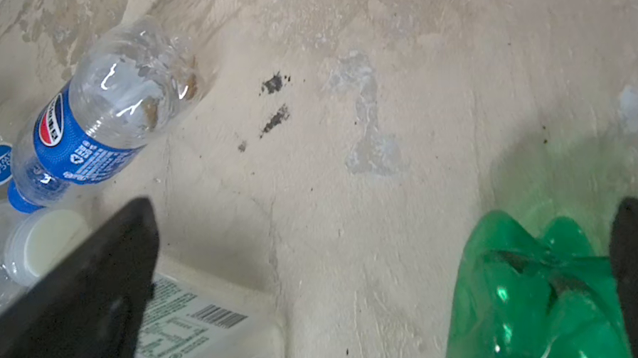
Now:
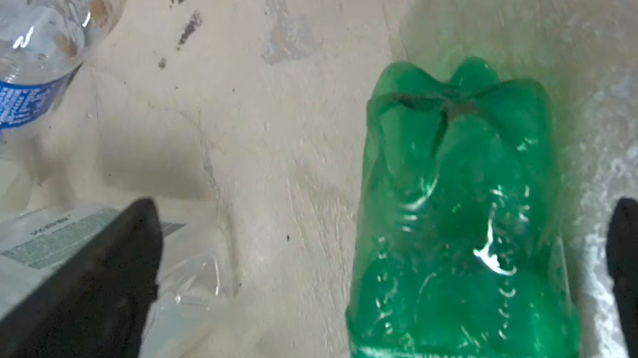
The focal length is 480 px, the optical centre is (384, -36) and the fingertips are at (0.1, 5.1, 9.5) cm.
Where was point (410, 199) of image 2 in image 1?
out of view
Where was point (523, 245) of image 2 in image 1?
out of view
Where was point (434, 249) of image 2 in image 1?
out of view
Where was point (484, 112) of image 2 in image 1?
[589, 290]
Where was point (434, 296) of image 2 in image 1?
out of view
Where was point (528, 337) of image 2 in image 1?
out of view
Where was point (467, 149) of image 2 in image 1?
[579, 330]
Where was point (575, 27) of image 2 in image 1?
out of view
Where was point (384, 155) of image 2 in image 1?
[498, 317]
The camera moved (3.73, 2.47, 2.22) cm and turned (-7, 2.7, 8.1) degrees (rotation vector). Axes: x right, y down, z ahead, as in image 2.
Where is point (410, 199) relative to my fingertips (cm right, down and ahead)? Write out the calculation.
Same point in image 1: out of view, so can't triangulate
Depth ≈ 13.2 cm
Right of the camera ≈ 0.7 cm
Down from the camera ≈ 6.0 cm
From the fingertips = (right, down, depth) - fingertips = (0.7, 6.0, 13.2) - (0.1, 5.1, 9.5) = (0.6, 0.9, 3.7) cm
Would closing now pinch that exact spot? no
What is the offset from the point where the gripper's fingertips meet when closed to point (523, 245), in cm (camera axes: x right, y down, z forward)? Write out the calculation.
Same point in image 1: out of view, so can't triangulate
Depth ≈ 13.0 cm
Right of the camera ≈ 3.8 cm
Down from the camera ≈ 7.1 cm
From the fingertips = (right, down, depth) - fingertips = (3.8, 7.1, 13.0) - (0.1, 5.1, 9.5) = (3.7, 2.0, 3.5) cm
Would closing now pinch that exact spot? no
